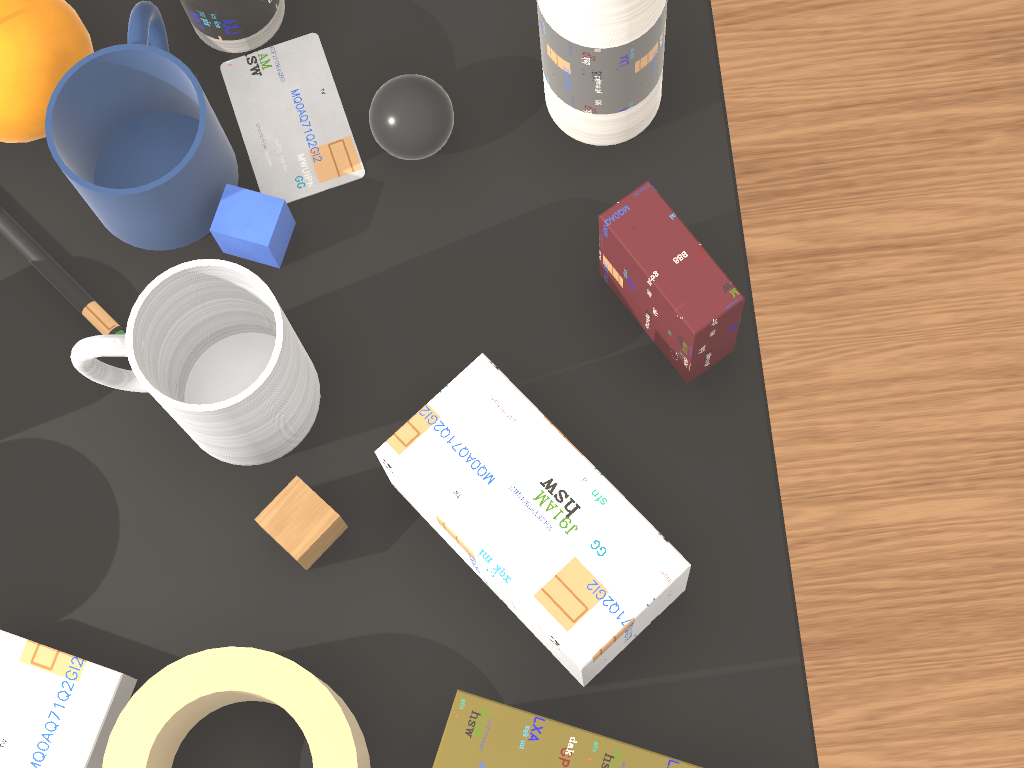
Q1. How far from the camera would you say the box at x=669, y=282 is?
A1. 847 mm.

Q2. Can you tell how far the cube at x=301, y=522 is from the camera?
A2. 886 mm.

Q3. What's the 3D distance the spot at pixel x=624, y=199 to the spot at pixel x=150, y=206?
A3. 228 mm.

Q4. Is the block at x=253, y=225 nearer than 500 mm to the camera or not?
A4. Nope.

Q5. Estimate the true distance between the block at x=253, y=225 and the card at x=292, y=119.
A5. 78 mm.

Q6. Can you tell how far the card at x=292, y=119 is from the camera?
A6. 970 mm.

Q7. how far is it the cube at x=301, y=522 to the spot at pixel x=684, y=531
A7. 183 mm.

